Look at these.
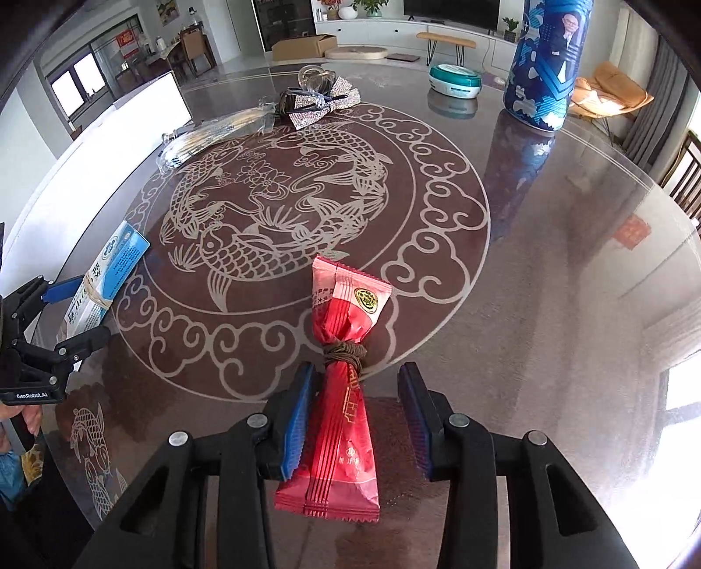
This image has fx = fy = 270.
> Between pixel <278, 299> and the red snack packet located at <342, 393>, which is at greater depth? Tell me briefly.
That's pixel <278, 299>.
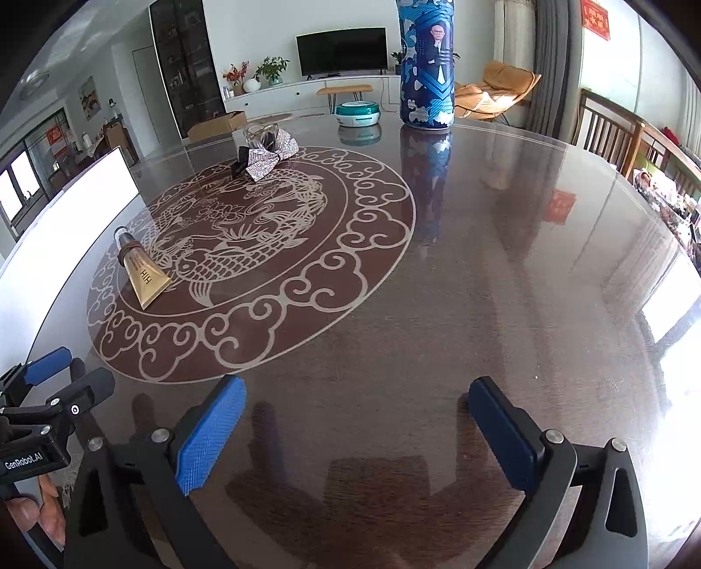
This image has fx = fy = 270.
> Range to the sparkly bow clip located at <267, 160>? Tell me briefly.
About 26.5 cm from the camera.
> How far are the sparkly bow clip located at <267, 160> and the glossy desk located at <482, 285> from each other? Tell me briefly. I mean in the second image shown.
It's about 25.8 cm.
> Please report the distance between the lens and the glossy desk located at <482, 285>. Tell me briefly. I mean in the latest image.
Looks like 15.3 cm.
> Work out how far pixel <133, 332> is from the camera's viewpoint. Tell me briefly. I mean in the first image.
That's 15.0 cm.
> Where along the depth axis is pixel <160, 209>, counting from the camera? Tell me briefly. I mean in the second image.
Close to 26.8 cm.
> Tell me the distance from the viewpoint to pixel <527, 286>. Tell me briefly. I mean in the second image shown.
Approximately 15.0 cm.
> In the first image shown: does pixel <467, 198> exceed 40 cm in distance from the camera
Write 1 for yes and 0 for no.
0
